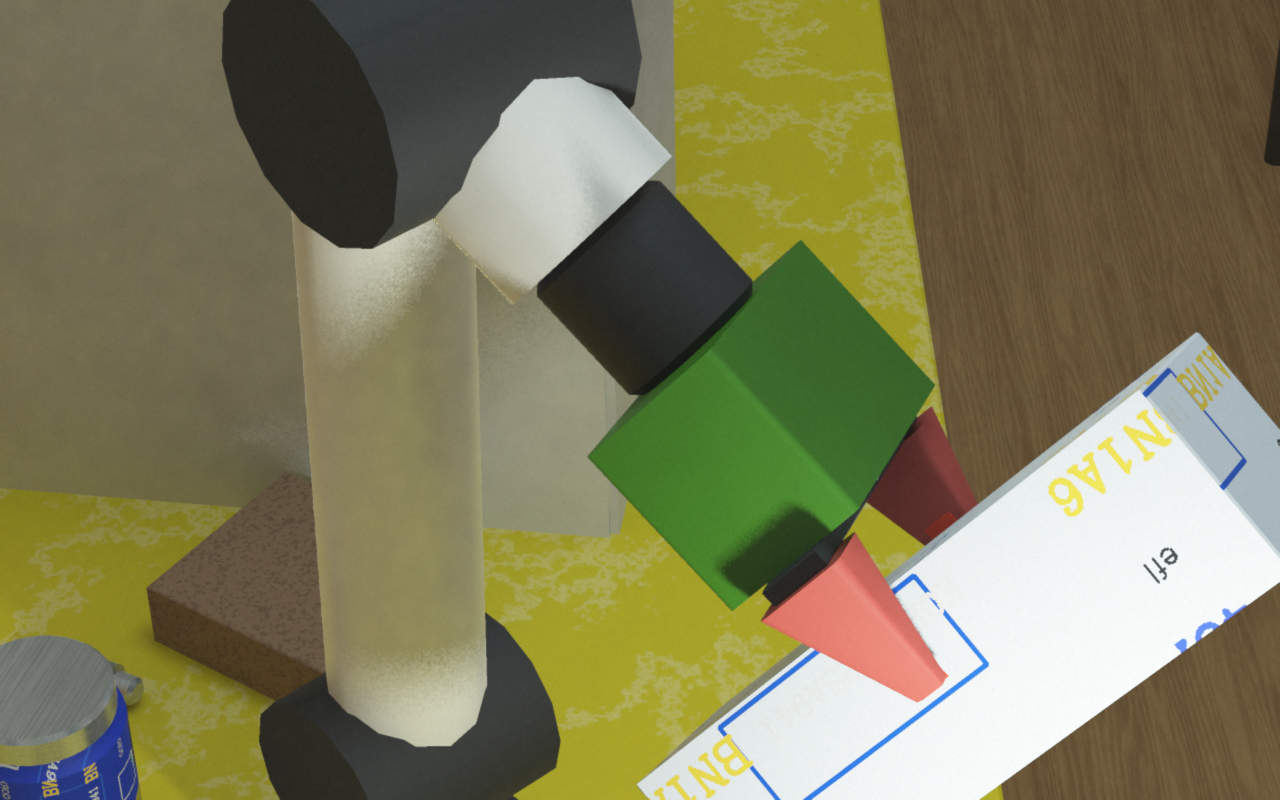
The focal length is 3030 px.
1. Depth of the point at x=194, y=709 from the viewer, in meters? Roughly is fine.
The range from the camera to the point at x=194, y=709 is 1.4 m.
2. Depth of the point at x=363, y=82 from the viewer, in meters? Roughly is fine.
The range from the camera to the point at x=363, y=82 is 0.8 m.
3. Depth of the point at x=255, y=380 from the viewer, in meters? Roughly is fine.
The range from the camera to the point at x=255, y=380 is 1.5 m.
4. Depth of the point at x=520, y=363 from the viewer, in meters? Roughly is fine.
The range from the camera to the point at x=520, y=363 is 1.5 m.
5. Depth of the point at x=85, y=463 from the viewer, in meters? Roughly is fine.
The range from the camera to the point at x=85, y=463 is 1.5 m.
6. Depth of the point at x=1030, y=290 from the viewer, in meters? Roughly is fine.
The range from the camera to the point at x=1030, y=290 is 3.3 m.
7. Depth to the point at x=232, y=603, please. [meters] Roughly is fine.
Along the camera's viewing axis, the point at x=232, y=603 is 1.4 m out.
8. Length of the straight line joining the point at x=85, y=463 and the point at x=255, y=380, in meters? Roughly is fine.
The distance of the point at x=85, y=463 from the point at x=255, y=380 is about 0.1 m.
